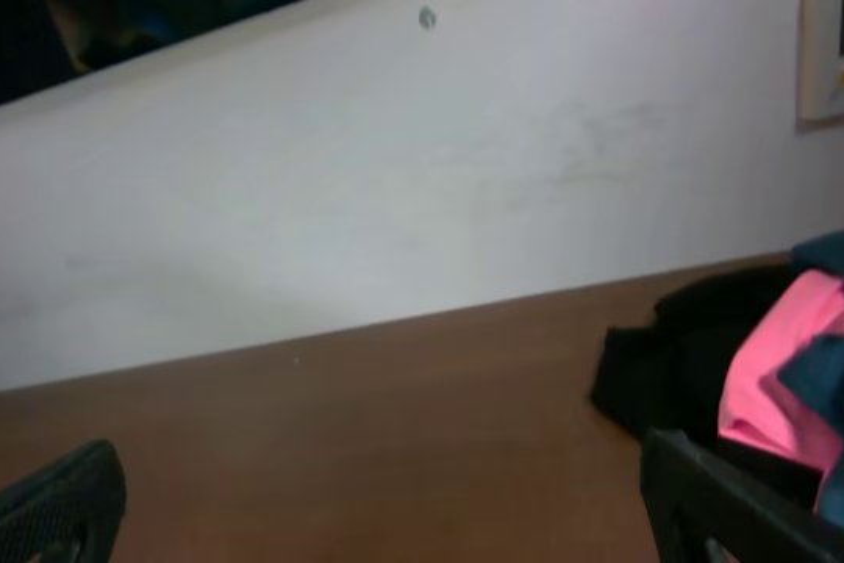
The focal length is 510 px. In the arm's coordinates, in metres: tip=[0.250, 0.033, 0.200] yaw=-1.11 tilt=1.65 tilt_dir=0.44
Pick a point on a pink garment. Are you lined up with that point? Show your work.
Pink garment: pixel (766, 419)
Spot straight below the gripper: below the picture
Offset right in the picture ≈ 0.196 m
Offset up in the picture ≈ 0.167 m
Picture right, in the arm's axes = (cos(yaw), sin(yaw)) = (cos(-1.11), sin(-1.11)) = (0.445, -0.896)
Picture up, in the arm's axes = (-sin(yaw), cos(yaw)) = (0.896, 0.445)
Move = offset right * picture right + offset up * picture up = 0.196 * (0.445, -0.896) + 0.167 * (0.896, 0.445) = (0.237, -0.101) m
New position = tip + move = (0.250, 0.033) + (0.237, -0.101) = (0.487, -0.068) m
Length of the move = sqrt(0.237^2 + (-0.101)^2) = 0.258 m
Lined up (within 0.02 m)? 0.258 >= 0.02, so no
